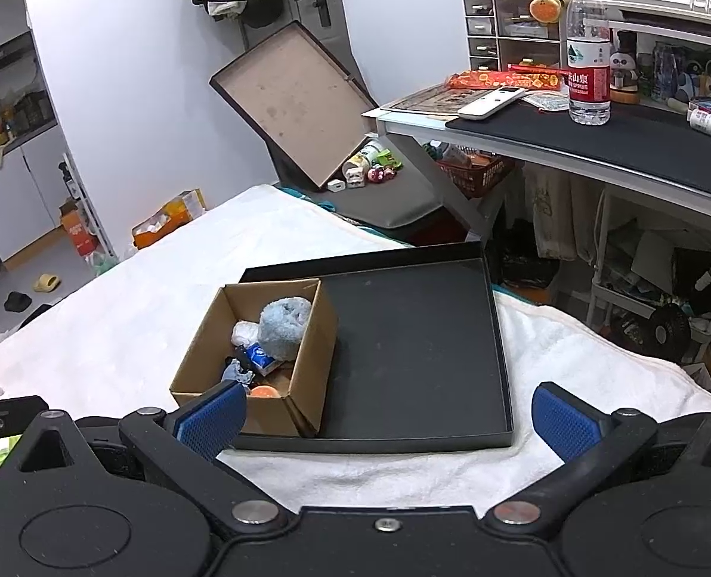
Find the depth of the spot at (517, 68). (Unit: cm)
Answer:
74.9 cm
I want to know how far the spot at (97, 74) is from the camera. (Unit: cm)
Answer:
144.0 cm
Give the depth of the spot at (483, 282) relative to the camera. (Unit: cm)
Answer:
65.0 cm
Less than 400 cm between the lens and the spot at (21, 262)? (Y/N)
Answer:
Y
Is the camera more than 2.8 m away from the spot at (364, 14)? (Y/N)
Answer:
N
